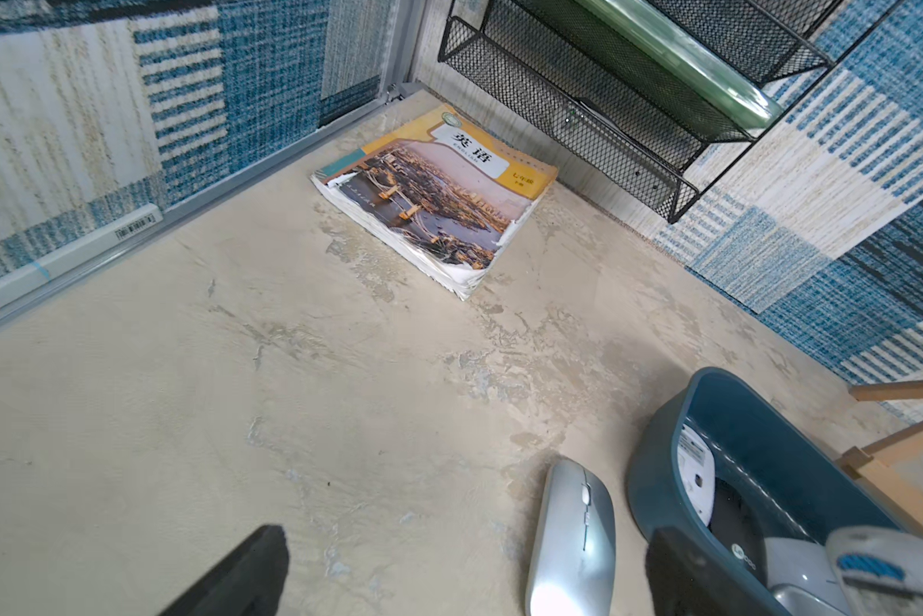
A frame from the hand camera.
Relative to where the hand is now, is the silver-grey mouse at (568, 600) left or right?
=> Right, judging by the image.
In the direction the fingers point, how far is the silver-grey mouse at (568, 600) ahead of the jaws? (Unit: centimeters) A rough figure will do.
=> About 7 centimeters, forward only.
